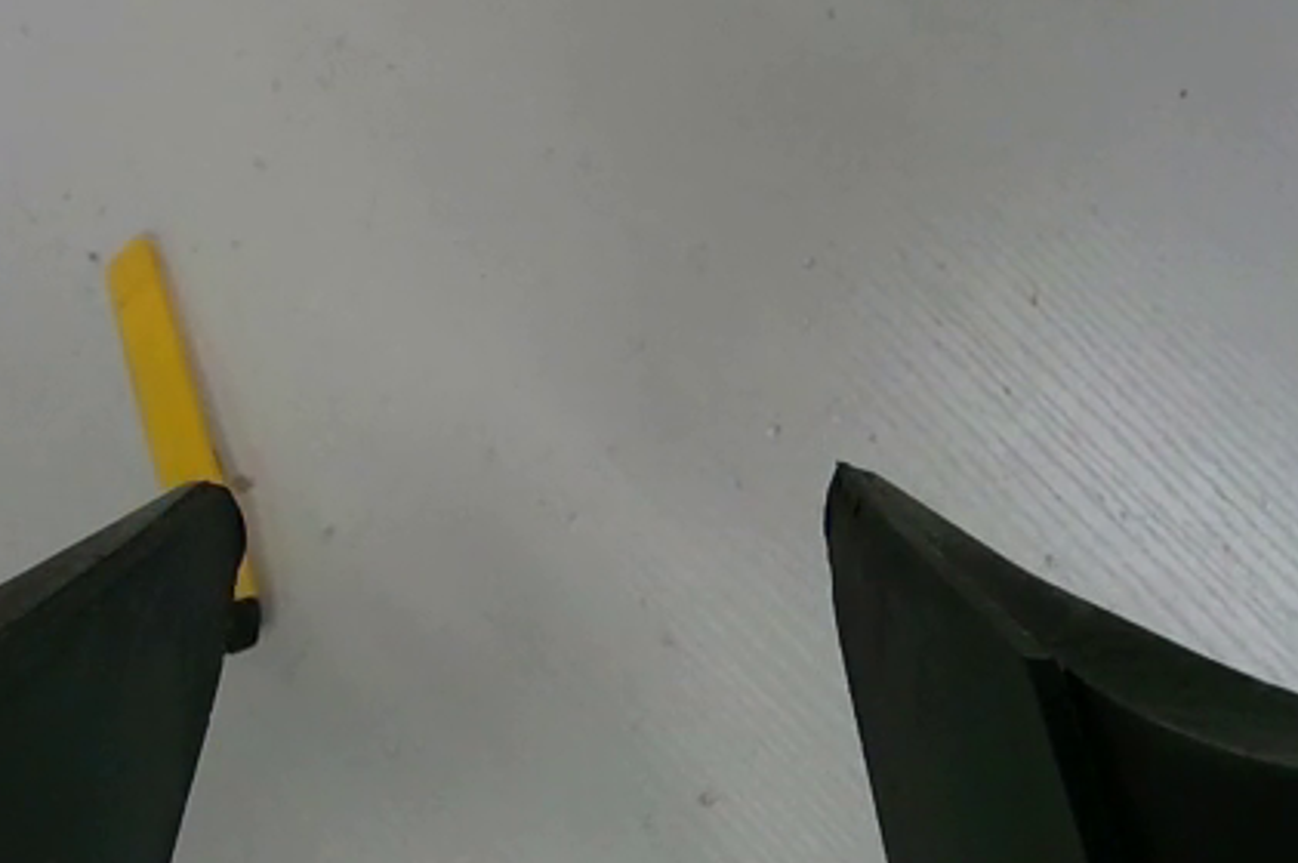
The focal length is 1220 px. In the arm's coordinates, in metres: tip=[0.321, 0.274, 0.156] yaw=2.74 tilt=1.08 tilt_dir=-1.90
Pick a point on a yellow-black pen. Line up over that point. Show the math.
Yellow-black pen: at (161, 371)
Spot straight below the gripper: (633, 547)
Error right in the image ≈ -0.113 m
Error up in the image ≈ 0.043 m
Image right, in the arm's axes = (cos(yaw), sin(yaw)) = (cos(2.74), sin(2.74)) = (-0.920, 0.391)
Image up, in the arm's axes = (-sin(yaw), cos(yaw)) = (-0.391, -0.920)
Move = error right × image right + error up × image up = -0.113 × (-0.920, 0.391) + 0.043 × (-0.391, -0.920) = (0.087, -0.084) m
Target = tip + move = (0.321, 0.274) + (0.087, -0.084) = (0.408, 0.190) m
Distance to move = √(0.087² + (-0.084)²) = 0.121 m
Lined up before the move (within 0.02 m)? 0.121 ≥ 0.02, so no
